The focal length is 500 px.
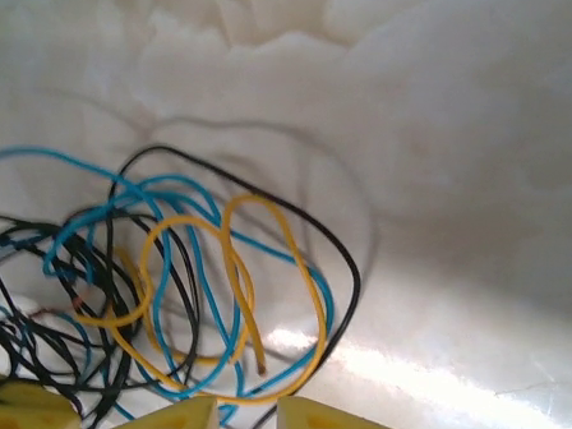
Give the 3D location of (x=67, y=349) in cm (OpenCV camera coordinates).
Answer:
(-8.3, 5.1, 18.3)

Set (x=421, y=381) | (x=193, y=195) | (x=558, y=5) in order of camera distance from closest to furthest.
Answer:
(x=558, y=5) → (x=421, y=381) → (x=193, y=195)

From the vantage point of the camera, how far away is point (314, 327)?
0.470 feet

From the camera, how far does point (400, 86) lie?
12.4 centimetres

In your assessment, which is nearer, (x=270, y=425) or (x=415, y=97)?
(x=415, y=97)

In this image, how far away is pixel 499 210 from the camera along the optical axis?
11.9 cm

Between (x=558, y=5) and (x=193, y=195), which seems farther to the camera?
(x=193, y=195)

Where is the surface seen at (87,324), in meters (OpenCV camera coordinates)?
(-0.073, 0.040, 0.177)

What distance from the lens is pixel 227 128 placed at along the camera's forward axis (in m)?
0.145

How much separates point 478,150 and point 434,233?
0.072 feet

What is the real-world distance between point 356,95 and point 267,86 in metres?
0.025

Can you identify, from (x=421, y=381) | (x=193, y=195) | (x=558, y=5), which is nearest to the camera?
(x=558, y=5)

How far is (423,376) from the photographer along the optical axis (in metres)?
0.132

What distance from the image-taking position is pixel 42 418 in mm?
132

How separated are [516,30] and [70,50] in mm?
133

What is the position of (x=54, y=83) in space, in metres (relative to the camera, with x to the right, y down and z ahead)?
(-0.081, -0.046, 0.170)

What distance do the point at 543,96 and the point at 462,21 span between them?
0.079ft

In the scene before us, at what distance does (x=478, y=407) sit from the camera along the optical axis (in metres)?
0.128

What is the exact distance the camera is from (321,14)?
12.9 centimetres

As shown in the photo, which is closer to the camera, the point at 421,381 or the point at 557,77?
the point at 557,77

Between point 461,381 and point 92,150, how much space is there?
0.436 ft

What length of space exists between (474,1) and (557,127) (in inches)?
1.29

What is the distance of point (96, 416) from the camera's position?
18.0 centimetres
